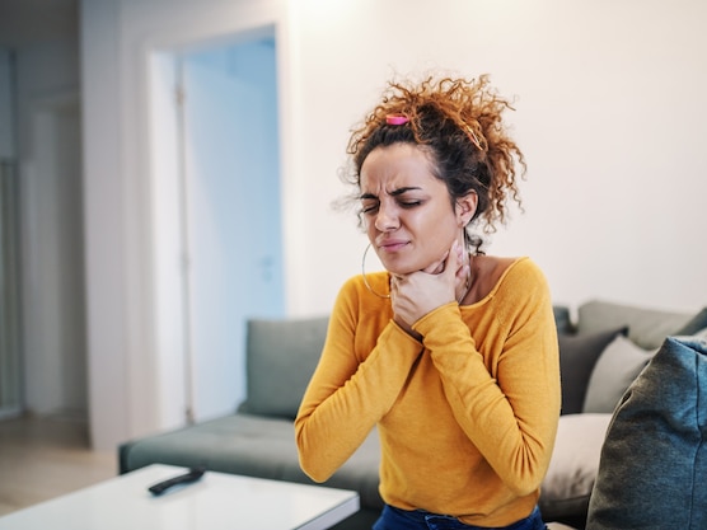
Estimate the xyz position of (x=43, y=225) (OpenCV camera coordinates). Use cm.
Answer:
(-234, -30, 536)

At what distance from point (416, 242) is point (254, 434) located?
1.79 m

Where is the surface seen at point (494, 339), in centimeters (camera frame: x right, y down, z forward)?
(23, 12, 113)

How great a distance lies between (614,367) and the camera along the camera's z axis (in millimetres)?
1944

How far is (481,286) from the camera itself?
1206mm

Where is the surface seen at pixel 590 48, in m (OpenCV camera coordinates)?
(0.95, -0.86, 2.78)

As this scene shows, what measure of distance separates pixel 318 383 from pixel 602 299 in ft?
6.18

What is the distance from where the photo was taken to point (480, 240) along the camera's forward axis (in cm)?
126

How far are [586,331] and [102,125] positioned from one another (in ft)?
10.2

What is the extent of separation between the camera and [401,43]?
320 centimetres

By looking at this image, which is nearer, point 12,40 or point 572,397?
point 572,397

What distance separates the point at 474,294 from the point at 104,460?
3.40 meters

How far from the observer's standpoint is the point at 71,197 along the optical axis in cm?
532

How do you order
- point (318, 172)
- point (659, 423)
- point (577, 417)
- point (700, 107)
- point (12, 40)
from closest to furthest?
point (659, 423)
point (577, 417)
point (700, 107)
point (318, 172)
point (12, 40)

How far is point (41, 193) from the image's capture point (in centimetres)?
535

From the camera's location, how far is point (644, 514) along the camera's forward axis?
1009mm

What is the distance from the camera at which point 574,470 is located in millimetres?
1535

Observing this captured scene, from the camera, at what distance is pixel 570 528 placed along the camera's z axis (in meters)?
1.43

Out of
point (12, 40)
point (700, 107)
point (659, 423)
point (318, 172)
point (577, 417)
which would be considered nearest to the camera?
point (659, 423)

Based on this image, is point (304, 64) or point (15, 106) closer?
point (304, 64)

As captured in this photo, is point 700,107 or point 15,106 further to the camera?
point 15,106

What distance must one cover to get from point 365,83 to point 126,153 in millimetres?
1609

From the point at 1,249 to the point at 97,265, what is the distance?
1.55m
